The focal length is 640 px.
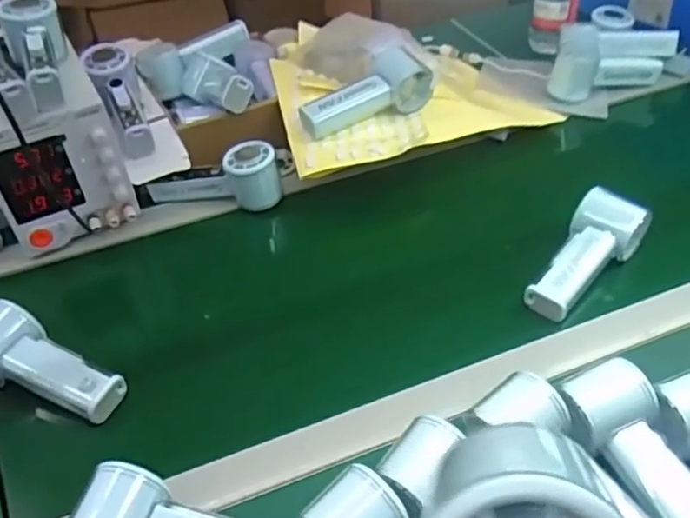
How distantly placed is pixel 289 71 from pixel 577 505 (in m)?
0.740

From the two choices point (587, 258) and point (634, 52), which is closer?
point (587, 258)

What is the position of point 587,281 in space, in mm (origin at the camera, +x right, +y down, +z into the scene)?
(225, 21, 596)

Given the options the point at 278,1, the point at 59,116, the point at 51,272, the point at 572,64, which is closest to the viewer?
the point at 59,116

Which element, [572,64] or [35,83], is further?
[572,64]

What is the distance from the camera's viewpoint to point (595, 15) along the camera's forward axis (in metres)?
0.959

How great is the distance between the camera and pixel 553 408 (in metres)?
0.461

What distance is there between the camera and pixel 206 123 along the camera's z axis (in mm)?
770

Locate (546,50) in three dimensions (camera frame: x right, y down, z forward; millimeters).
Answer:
(313, -324, 1001)

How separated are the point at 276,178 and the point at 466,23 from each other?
1.897ft

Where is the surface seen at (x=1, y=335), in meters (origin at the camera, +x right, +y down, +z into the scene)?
(-0.300, 0.066, 0.561)

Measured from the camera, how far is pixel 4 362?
1.830 ft

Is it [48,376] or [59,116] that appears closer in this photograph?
[48,376]

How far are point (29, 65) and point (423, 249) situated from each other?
1.771ft

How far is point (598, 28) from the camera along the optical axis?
91.8cm

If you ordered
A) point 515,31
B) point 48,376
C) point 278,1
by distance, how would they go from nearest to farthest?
point 48,376 < point 515,31 < point 278,1

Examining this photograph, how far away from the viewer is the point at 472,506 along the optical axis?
0.162m

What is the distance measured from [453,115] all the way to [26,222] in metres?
0.507

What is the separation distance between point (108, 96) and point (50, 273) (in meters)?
0.207

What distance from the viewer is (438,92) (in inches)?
33.71

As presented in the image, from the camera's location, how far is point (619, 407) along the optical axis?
0.465m

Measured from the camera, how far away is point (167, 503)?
0.445 metres

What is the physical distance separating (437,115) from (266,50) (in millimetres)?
266
